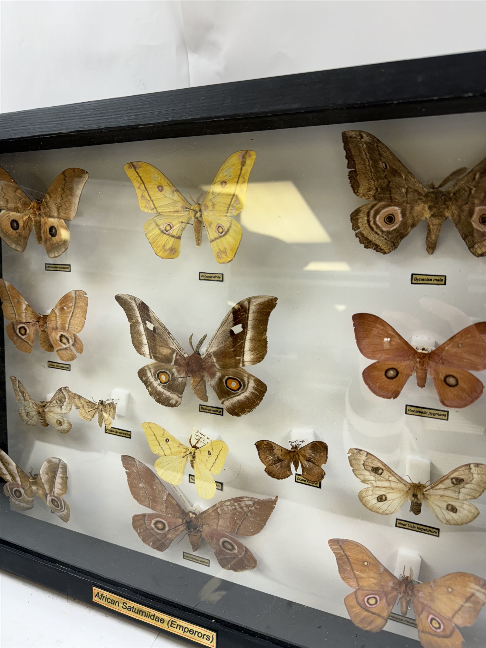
- camera range to the mounted moth specimen seen at 208,363: 475 mm
